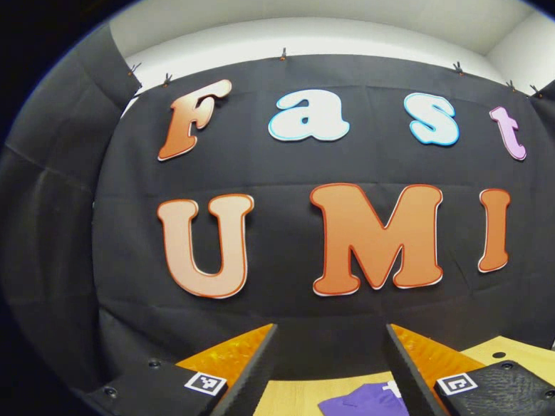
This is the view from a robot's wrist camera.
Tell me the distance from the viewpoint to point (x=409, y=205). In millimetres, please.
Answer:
The distance between the lens and point (x=409, y=205) is 572 mm.
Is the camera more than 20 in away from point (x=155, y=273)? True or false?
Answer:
true
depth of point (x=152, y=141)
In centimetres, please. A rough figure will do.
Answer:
The range from the camera to point (x=152, y=141) is 80 cm.
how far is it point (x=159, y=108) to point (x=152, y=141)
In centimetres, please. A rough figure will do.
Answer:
The distance of point (x=159, y=108) from point (x=152, y=141) is about 20 cm.
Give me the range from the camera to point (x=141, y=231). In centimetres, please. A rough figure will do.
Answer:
Measured from the camera, point (x=141, y=231) is 73 cm away.
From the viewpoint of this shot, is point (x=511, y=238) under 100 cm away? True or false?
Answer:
true
